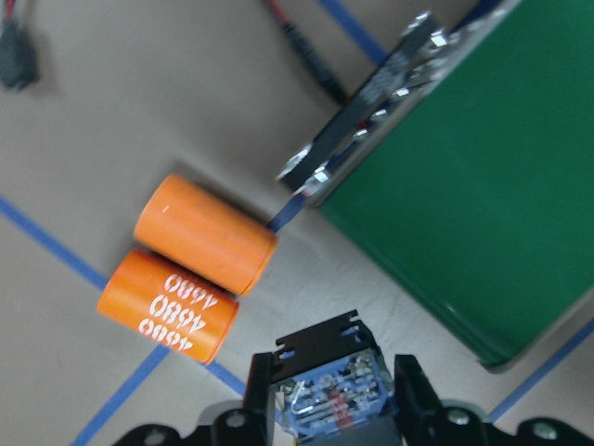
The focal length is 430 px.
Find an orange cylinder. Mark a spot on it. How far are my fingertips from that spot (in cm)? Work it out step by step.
Where the fingertips would meet: pixel (332, 379), depth: about 16.0 cm
Orange cylinder: pixel (161, 301), depth: about 27.6 cm
Ahead = object depth - fingertip depth = 27.6 - 16.0 = 11.6 cm
Right of the fingertips: about -10.1 cm
Down from the fingertips: about -0.8 cm
Straight-line distance = sqrt(ahead^2 + right^2 + down^2) = sqrt(11.6^2 + (-10.1)^2 + (-0.8)^2) = 15.4 cm
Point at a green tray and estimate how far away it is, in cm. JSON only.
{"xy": [471, 204], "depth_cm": 23.3}
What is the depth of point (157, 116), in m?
0.29
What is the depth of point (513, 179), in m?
0.23
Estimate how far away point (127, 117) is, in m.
0.29
